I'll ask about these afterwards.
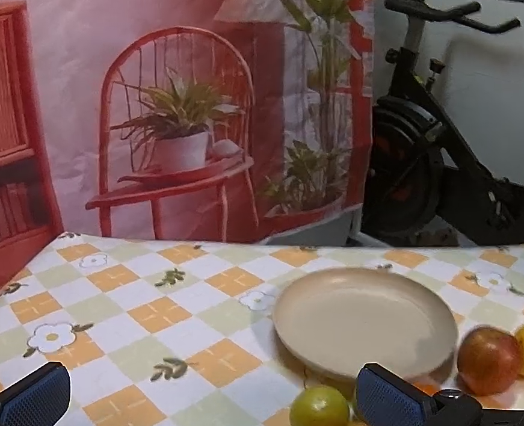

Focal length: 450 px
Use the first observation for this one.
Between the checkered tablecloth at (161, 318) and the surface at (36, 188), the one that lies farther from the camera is the surface at (36, 188).
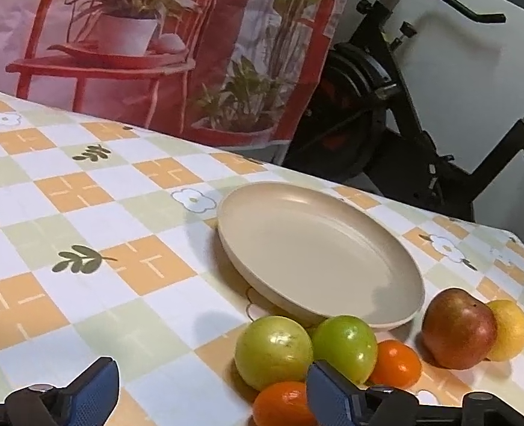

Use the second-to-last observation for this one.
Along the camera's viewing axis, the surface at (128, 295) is 53.0 cm out.
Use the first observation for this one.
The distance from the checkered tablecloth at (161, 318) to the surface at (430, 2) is 163.4 cm.
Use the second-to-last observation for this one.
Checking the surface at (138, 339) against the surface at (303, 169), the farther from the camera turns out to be the surface at (303, 169).
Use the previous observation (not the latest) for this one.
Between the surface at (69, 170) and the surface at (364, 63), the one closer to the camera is the surface at (69, 170).
